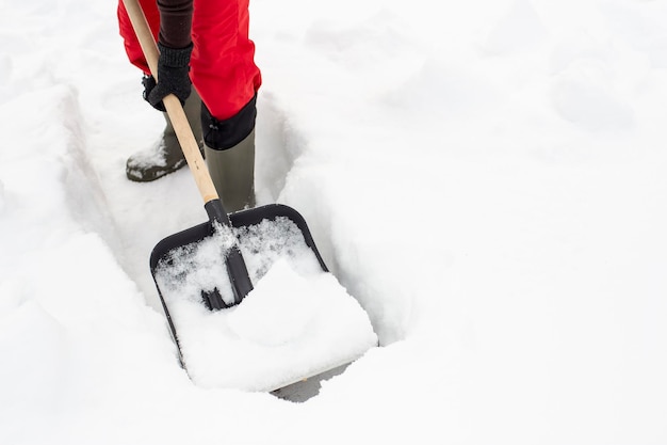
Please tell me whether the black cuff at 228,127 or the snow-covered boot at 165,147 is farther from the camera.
the snow-covered boot
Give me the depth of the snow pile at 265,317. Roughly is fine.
1.2m
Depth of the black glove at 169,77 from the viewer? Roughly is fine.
1.3m
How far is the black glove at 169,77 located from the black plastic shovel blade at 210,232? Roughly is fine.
0.3m
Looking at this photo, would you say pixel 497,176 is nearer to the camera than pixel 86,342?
no
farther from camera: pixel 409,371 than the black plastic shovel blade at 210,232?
no
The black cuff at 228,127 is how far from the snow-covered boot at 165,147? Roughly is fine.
0.4m
